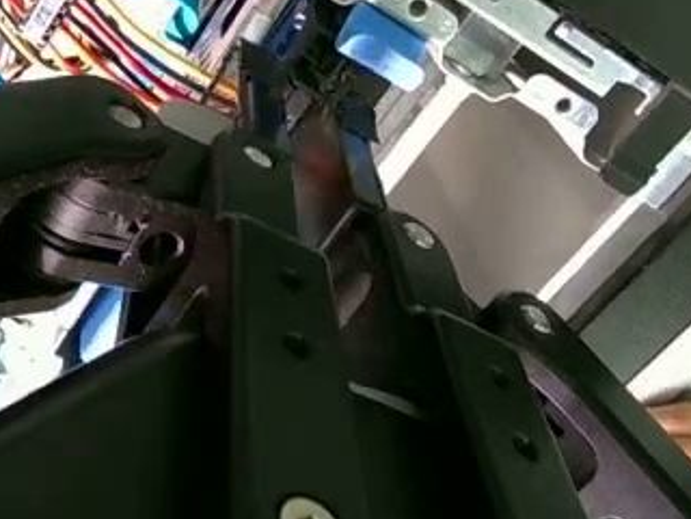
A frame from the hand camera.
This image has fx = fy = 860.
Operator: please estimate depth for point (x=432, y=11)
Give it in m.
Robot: Estimated at 0.153 m.
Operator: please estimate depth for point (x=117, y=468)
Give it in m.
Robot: Estimated at 0.070 m.
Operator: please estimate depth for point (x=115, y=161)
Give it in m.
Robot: Estimated at 0.102 m.
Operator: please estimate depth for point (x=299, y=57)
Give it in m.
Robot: Estimated at 0.159 m.
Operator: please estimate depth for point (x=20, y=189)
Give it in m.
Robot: Estimated at 0.090 m.
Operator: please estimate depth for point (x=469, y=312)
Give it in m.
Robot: Estimated at 0.118 m.
